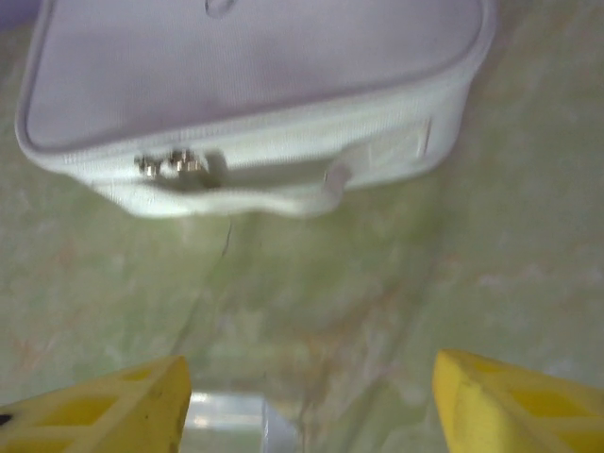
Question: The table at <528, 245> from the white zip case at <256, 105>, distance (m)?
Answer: 0.171 m

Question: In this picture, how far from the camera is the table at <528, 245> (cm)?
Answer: 21.0 cm

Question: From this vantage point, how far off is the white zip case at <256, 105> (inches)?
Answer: 6.7 in

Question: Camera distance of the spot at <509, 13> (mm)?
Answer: 269 mm

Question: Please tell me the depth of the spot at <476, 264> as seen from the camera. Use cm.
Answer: 21.3 cm

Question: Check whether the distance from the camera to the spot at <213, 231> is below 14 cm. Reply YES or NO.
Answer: NO

